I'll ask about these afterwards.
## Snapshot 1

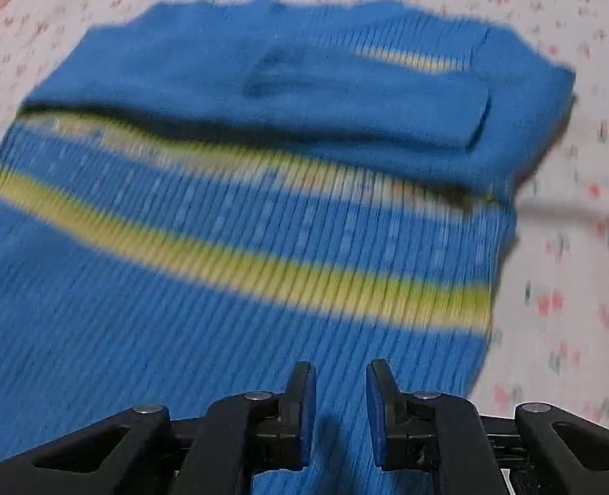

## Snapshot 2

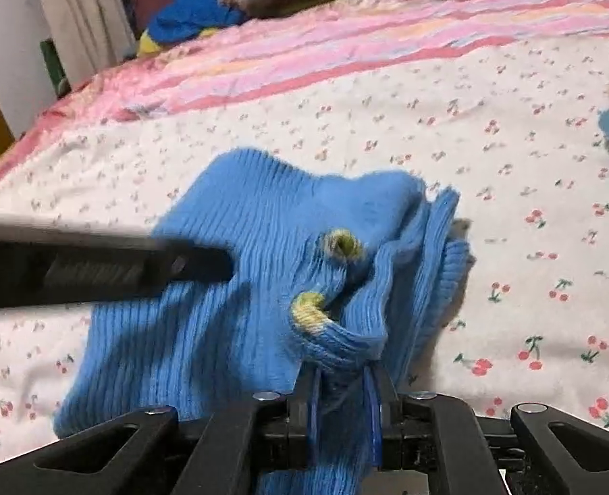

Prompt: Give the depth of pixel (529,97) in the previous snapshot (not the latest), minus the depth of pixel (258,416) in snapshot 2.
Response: 161 mm

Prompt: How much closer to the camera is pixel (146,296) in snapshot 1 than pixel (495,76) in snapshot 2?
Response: 270 mm

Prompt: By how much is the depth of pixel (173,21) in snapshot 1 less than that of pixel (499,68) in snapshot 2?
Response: 135 mm

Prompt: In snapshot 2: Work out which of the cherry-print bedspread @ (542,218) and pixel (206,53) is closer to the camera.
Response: the cherry-print bedspread @ (542,218)

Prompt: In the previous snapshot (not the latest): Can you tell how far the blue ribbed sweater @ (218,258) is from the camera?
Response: 248 mm

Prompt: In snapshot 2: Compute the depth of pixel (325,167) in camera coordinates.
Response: 443 mm

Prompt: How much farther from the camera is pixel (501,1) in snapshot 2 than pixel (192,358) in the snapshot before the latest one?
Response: 544 mm

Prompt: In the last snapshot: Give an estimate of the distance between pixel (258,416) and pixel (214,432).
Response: 12 mm

